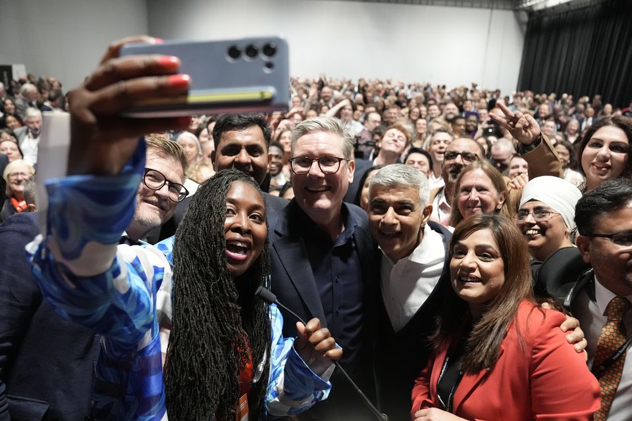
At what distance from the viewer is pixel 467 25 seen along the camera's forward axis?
18.2 metres

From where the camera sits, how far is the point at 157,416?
1.04 meters

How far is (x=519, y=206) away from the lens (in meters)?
2.42

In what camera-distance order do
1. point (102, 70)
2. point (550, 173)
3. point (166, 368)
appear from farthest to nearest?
point (550, 173)
point (166, 368)
point (102, 70)

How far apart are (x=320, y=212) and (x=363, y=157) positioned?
3835 mm

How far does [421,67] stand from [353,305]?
18.5m

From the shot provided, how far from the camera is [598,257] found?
1539 millimetres

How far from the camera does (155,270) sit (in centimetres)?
105

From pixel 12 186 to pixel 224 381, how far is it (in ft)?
11.5

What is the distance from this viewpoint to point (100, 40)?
13.0m

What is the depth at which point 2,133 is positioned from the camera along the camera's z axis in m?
5.27

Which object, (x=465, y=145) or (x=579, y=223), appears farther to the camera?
(x=465, y=145)

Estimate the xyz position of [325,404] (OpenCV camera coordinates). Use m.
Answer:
(0.04, 0.89, 2.06)

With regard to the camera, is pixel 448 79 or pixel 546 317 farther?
pixel 448 79

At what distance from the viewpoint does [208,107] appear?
22.1 inches

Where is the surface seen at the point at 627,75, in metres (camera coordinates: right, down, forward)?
(9.27, -4.02, 13.41)

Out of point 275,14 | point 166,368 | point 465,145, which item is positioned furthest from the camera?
point 275,14

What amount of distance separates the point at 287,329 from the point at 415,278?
614mm

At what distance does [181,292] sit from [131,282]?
0.57 meters

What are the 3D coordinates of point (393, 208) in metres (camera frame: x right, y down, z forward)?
(0.34, -0.01, 1.97)

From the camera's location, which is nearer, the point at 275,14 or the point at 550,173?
the point at 550,173

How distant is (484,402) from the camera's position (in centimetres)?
153

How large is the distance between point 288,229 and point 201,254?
0.73 m
